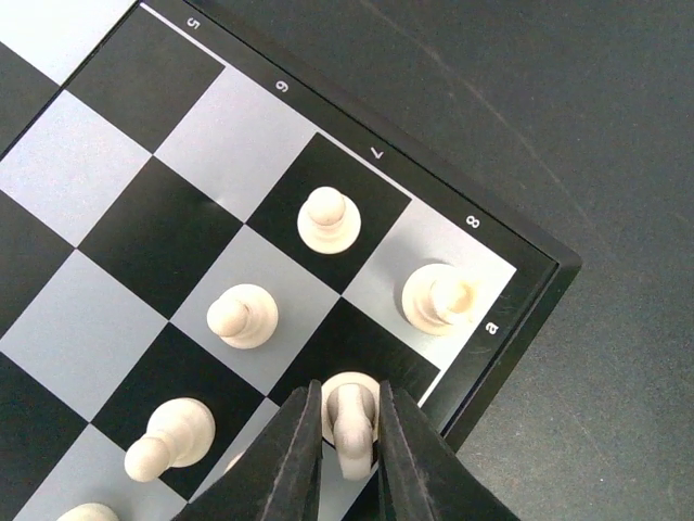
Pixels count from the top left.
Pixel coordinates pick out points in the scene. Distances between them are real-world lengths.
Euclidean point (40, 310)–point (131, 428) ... 3.8 cm
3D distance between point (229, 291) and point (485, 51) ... 10.8 cm
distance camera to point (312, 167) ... 11.3 cm
